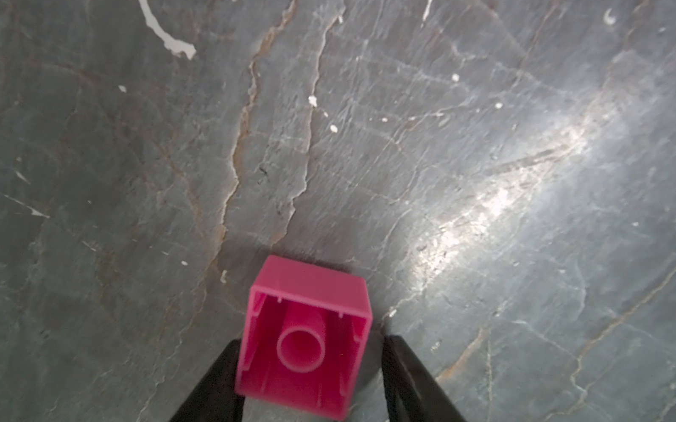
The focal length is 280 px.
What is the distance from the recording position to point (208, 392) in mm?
73

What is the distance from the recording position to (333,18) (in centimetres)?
7.8

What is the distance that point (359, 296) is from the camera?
83mm

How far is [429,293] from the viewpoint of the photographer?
98 millimetres

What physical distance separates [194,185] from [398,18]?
0.077 meters

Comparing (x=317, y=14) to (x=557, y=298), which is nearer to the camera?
(x=317, y=14)

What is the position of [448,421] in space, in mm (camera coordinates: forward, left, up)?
(68, -24, -44)

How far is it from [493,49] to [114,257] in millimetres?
135

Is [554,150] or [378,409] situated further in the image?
[378,409]

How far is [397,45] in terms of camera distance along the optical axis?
8.0 cm

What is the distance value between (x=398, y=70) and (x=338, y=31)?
2.0 cm

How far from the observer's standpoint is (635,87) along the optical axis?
8.3 centimetres

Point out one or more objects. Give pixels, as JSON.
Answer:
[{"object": "loose pink brick", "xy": [300, 364]}]

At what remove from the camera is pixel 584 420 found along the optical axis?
10.9cm

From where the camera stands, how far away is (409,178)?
89mm

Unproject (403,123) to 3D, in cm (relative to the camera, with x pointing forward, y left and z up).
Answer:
(8.5, -1.9, 2.4)
